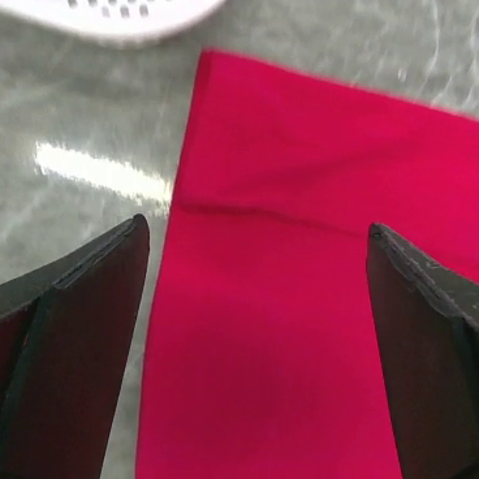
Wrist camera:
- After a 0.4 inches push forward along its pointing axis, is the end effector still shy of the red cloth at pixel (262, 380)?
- Yes
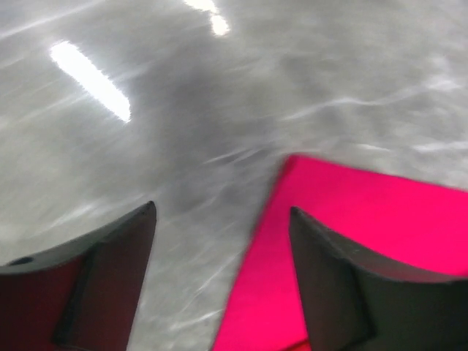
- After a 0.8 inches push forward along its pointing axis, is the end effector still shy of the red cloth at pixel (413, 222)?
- Yes
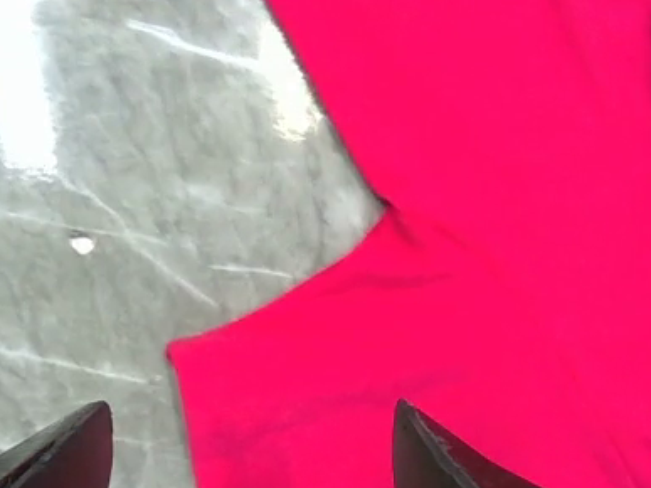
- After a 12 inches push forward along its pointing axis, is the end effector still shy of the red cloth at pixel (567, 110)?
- No
